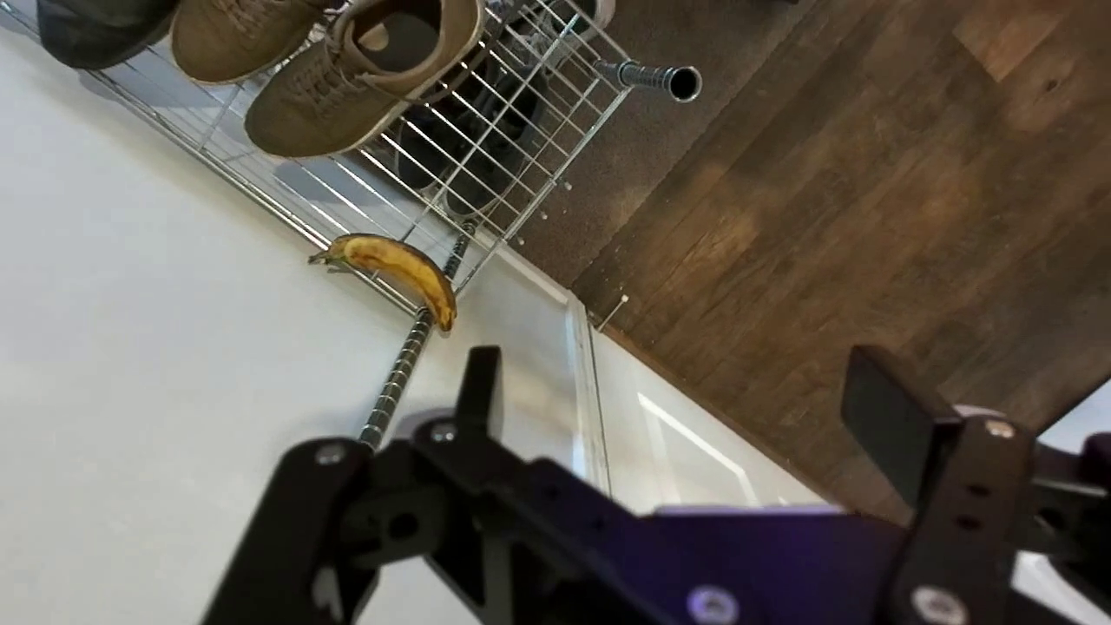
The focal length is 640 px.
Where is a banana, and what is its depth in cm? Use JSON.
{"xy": [371, 253], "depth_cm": 73.0}
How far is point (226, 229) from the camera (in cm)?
73.3
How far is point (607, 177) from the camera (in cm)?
137.5
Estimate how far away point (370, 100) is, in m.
0.647
